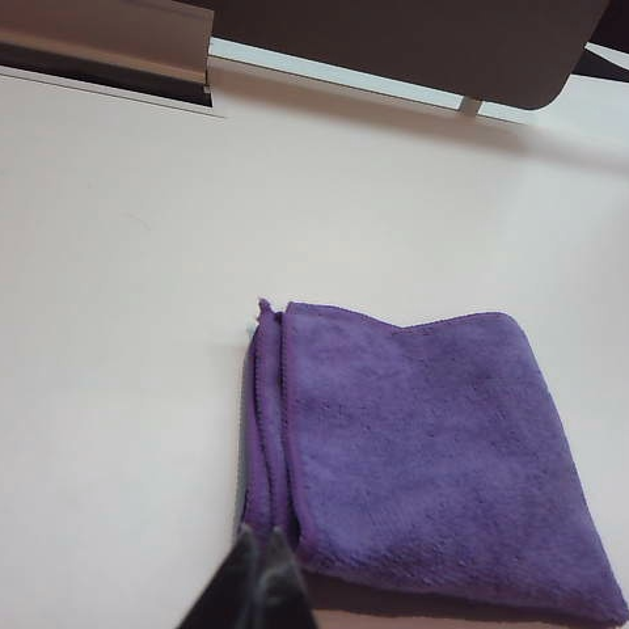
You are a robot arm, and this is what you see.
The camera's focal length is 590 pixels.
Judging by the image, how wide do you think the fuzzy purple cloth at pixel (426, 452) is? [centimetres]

14.2 cm.

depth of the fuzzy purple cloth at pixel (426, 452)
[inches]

9.7 in.

